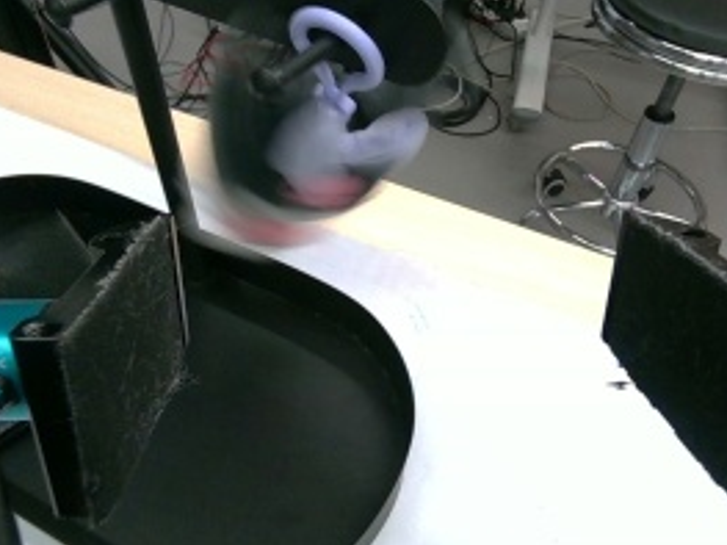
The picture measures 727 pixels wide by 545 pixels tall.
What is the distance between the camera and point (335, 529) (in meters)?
0.249

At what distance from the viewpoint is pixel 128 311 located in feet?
0.284

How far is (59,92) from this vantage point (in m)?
0.459

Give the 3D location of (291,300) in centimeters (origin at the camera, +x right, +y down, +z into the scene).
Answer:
(-3.8, 1.5, 31.3)

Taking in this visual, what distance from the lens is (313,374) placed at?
29.6cm

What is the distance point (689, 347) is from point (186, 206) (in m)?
0.238

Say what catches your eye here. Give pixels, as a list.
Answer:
- lavender ring [349,34]

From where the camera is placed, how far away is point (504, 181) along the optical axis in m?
1.377

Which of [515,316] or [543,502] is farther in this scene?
[515,316]

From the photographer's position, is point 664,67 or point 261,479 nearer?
point 261,479

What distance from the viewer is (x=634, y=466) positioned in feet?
0.920

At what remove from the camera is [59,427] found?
71mm

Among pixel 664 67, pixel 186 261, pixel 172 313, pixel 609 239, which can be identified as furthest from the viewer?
pixel 609 239

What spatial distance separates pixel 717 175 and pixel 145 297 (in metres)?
1.642

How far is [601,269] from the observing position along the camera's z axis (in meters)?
0.368

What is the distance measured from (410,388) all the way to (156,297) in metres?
0.182

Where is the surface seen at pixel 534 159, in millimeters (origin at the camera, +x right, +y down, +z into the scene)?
(404, -267, 1435)

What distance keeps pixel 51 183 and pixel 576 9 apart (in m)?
1.982
